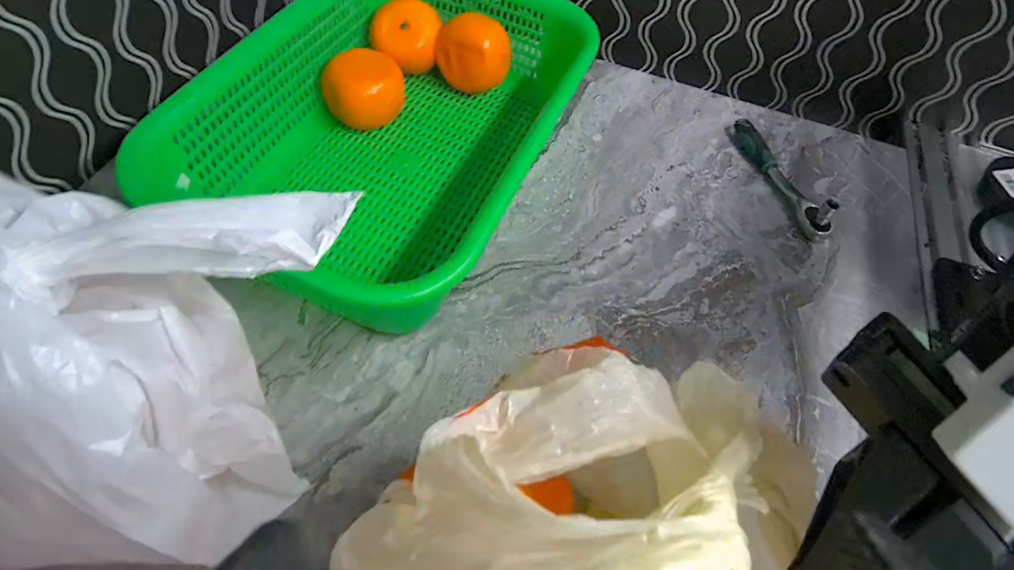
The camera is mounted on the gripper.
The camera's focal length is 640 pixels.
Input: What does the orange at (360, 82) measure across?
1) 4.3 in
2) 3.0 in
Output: 2
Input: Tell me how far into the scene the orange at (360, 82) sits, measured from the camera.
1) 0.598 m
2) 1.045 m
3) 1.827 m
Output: 1
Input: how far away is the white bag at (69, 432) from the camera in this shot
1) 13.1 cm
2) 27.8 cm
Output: 2
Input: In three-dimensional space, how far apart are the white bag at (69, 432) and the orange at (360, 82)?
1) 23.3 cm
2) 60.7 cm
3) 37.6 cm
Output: 3
